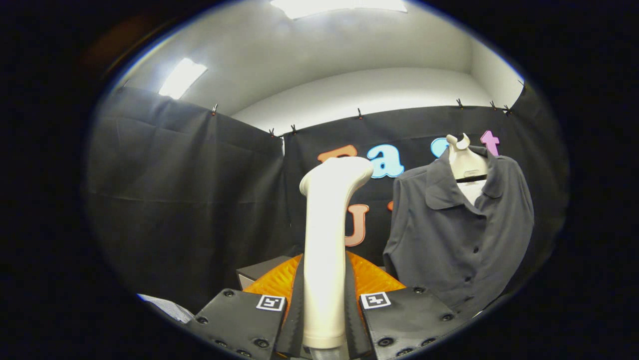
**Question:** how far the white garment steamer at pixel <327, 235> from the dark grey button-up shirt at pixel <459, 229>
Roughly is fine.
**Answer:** About 36 centimeters.

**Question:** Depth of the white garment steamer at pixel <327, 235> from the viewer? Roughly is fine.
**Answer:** It's roughly 12 centimeters from the lens.

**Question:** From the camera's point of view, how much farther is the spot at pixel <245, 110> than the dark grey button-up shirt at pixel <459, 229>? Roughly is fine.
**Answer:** It's 240 centimeters farther away.

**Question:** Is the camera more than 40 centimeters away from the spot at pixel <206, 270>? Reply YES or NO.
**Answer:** YES.

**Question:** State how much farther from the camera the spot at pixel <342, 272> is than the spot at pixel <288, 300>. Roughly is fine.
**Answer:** by 3 centimeters

